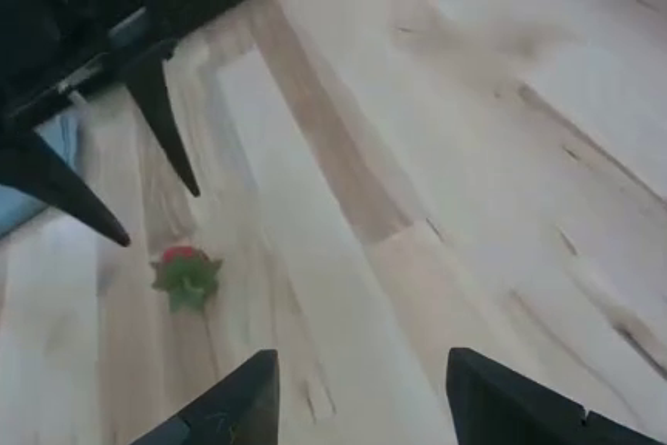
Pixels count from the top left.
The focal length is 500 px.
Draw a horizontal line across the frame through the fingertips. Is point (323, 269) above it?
yes

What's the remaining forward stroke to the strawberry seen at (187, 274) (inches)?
6.8

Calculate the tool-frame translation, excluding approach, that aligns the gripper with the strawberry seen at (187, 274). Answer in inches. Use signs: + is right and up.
(-3.3, -1.6)

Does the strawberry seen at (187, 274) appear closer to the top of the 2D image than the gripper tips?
yes

